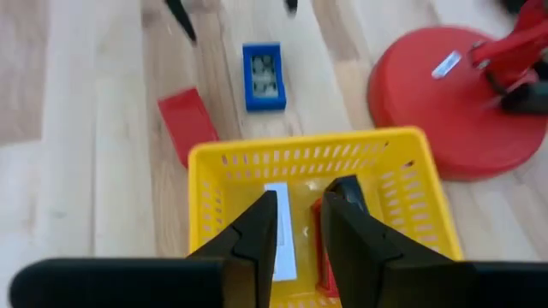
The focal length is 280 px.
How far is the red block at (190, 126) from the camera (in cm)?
22.0
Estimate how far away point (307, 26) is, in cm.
28.4
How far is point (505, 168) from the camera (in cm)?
21.5
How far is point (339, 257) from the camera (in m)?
0.09
